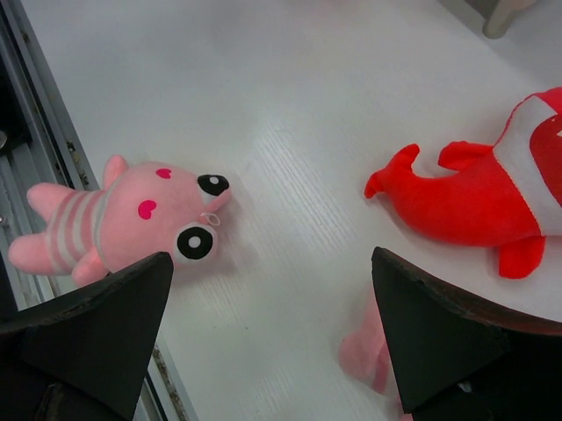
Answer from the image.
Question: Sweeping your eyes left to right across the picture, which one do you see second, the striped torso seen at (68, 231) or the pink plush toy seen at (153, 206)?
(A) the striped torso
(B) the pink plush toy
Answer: (B)

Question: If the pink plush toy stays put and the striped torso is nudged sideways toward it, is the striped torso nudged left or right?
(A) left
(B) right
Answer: (B)

